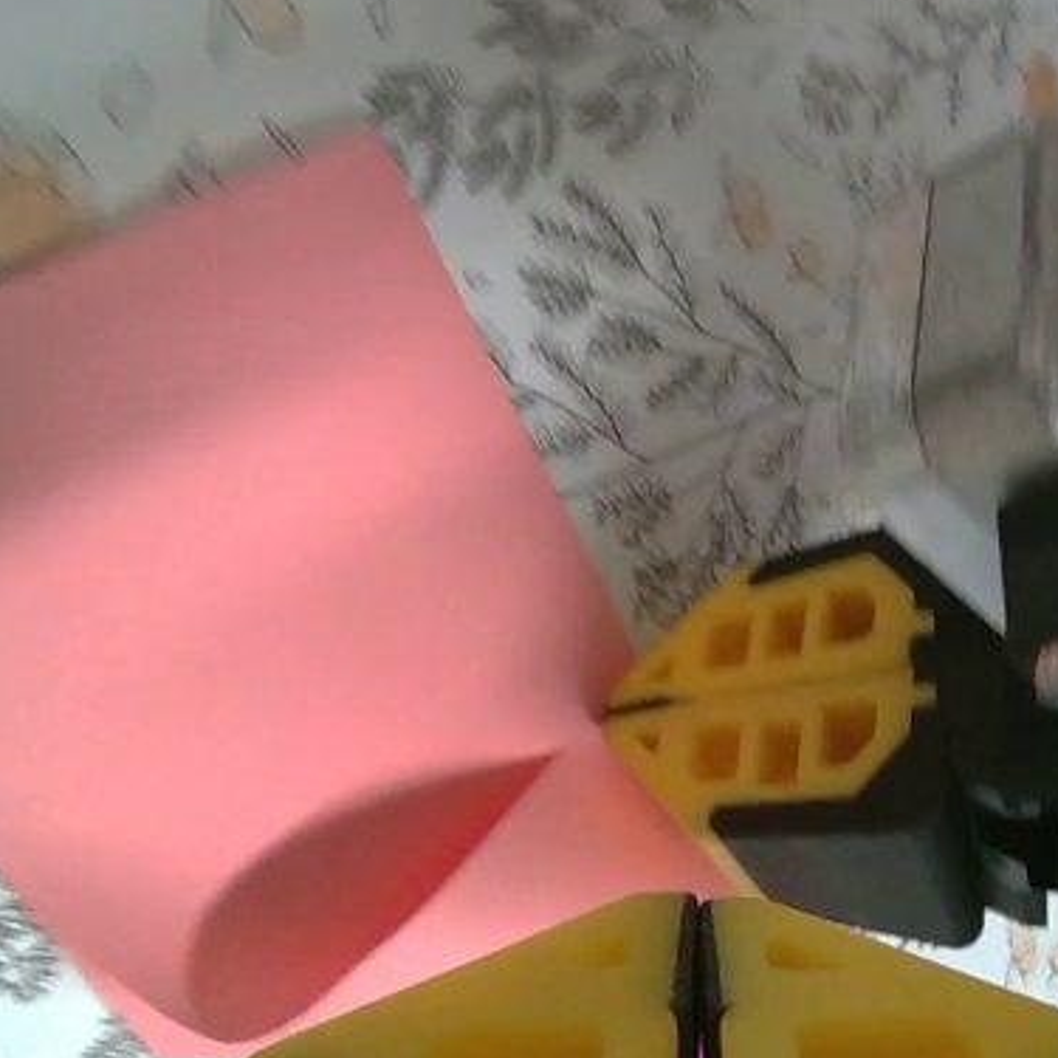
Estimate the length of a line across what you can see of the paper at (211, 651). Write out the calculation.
Physical span ≈ 10.8 cm
Edges: (29, 278), (362, 960)
Span in pixels = √((362 − 29)² + (960 − 278)²) = 759 px
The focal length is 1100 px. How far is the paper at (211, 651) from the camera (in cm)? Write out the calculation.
Depth = focal length × physical span / span in pixels = 1100 × 10.8 / 759 = 15.7 cm
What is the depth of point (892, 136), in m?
0.259
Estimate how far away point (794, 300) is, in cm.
23.6
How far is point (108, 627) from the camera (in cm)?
14.6
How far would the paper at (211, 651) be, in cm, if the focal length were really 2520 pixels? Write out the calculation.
Depth = focal length × physical span / span in pixels = 2520 × 10.8 / 759 = 35.9 cm
